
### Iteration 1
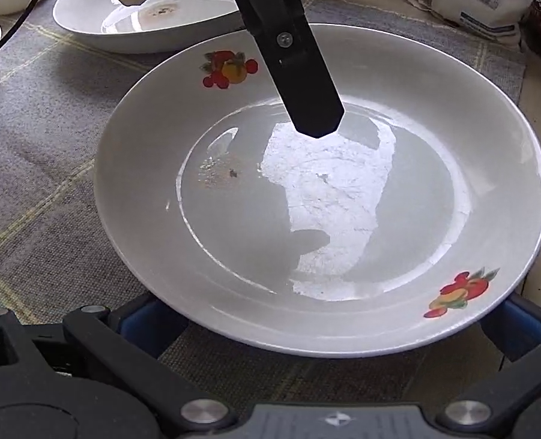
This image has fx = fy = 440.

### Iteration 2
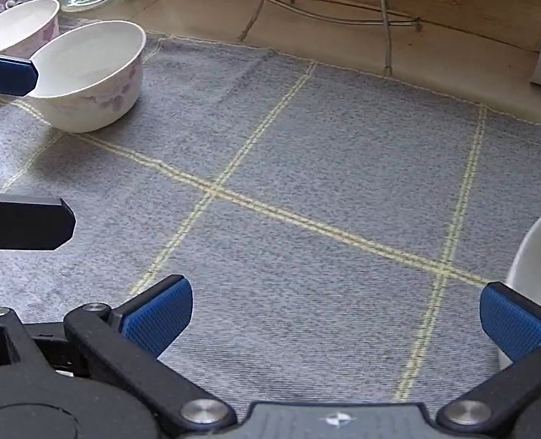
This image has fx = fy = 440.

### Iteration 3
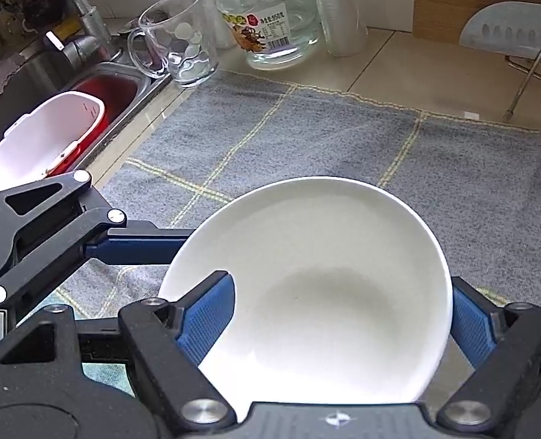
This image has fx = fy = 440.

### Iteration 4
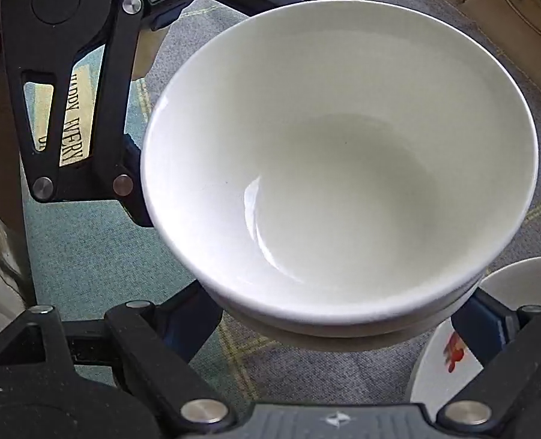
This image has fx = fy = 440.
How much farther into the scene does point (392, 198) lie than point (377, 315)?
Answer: 5.3 centimetres.
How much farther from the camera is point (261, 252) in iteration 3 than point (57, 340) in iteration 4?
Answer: 7.9 centimetres.
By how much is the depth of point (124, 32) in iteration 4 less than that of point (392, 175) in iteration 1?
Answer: 4.3 centimetres.
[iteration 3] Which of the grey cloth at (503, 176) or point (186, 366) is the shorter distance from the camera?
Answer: Point (186, 366).
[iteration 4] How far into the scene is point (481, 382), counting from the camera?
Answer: 6.2 centimetres.
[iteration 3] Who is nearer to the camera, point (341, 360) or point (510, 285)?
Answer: Point (341, 360).
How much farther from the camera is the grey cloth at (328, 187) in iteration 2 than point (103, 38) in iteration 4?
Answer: 14.1 centimetres.
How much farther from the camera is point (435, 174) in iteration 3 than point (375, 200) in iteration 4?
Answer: 19.0 centimetres.
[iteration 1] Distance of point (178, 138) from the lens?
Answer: 18.0 centimetres.
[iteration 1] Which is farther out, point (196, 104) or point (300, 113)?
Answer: Point (196, 104).
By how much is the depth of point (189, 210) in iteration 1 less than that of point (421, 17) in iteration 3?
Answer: 17.2 centimetres.
